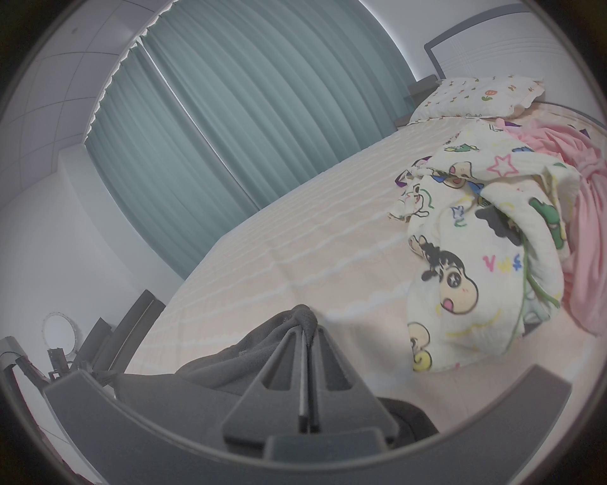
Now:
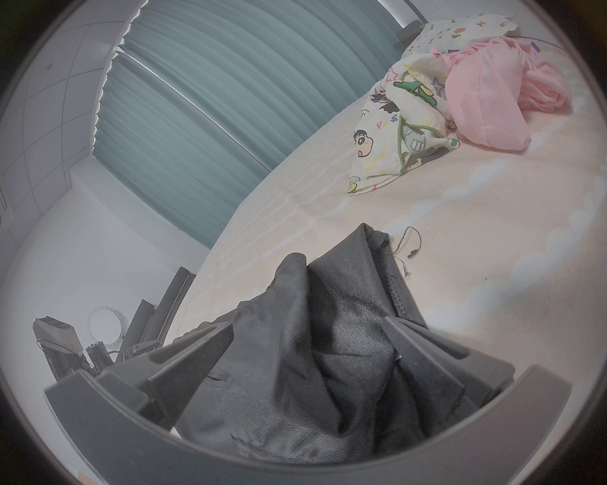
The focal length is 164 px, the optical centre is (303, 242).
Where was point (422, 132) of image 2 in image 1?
[548, 306]
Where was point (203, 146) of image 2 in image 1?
[192, 166]
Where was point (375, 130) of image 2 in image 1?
[482, 269]
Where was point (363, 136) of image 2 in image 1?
[458, 272]
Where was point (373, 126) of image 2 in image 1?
[476, 257]
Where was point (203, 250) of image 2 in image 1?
[173, 276]
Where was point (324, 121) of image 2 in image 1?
[323, 165]
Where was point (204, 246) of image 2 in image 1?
[174, 273]
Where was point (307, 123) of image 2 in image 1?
[305, 166]
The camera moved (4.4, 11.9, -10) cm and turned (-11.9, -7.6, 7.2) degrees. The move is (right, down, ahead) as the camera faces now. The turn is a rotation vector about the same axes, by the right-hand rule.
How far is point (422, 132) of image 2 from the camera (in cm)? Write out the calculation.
Match in image 1: (548, 306)
Lens distortion: too large to triangulate
Depth by eye ~ 11.5 cm
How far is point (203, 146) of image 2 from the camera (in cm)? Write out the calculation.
Match in image 1: (192, 166)
Lens distortion: too large to triangulate
Depth by eye ~ 124.3 cm
